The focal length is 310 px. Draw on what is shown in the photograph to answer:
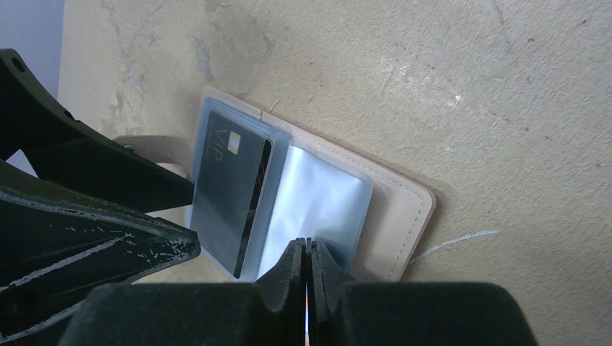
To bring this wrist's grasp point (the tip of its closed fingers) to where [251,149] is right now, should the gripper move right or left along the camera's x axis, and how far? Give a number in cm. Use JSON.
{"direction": "left", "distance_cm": 3.0}

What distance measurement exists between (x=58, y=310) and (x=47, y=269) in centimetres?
1.9

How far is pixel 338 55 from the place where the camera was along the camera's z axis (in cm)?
14.1

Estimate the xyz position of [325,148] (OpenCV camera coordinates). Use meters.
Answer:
(0.007, -0.014, 0.150)

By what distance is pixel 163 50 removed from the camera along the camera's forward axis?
236mm

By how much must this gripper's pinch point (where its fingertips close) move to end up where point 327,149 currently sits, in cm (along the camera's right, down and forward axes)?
(1.0, -4.9, 0.3)

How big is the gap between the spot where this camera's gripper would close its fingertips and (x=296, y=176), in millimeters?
38

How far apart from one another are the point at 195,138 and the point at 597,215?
0.211m

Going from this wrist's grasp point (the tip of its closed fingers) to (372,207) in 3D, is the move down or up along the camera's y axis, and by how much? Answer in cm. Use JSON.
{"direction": "up", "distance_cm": 2.2}

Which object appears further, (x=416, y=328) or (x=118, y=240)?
(x=118, y=240)

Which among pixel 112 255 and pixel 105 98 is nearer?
pixel 112 255

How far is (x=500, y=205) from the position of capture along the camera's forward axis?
0.106 metres

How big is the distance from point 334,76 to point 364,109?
0.022 meters

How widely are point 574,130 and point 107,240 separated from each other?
0.587 feet

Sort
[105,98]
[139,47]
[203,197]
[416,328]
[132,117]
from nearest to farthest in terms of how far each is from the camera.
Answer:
[416,328] < [203,197] < [139,47] < [132,117] < [105,98]

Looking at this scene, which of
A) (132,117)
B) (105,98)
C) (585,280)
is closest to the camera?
(585,280)

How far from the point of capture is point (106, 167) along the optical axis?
7.16 inches

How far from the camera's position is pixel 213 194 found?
192mm

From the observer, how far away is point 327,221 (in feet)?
0.483

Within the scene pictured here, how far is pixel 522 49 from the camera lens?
9.9cm

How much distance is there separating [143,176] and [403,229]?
0.156 metres

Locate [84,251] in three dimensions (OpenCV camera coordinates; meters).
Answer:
(-0.098, 0.033, 0.134)

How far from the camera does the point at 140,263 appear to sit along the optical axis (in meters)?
0.148

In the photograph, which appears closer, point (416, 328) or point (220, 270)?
point (416, 328)

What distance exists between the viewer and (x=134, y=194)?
0.193 meters

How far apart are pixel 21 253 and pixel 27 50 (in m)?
0.415

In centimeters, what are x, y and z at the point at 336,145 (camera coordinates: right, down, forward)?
(1.2, -1.4, 14.6)
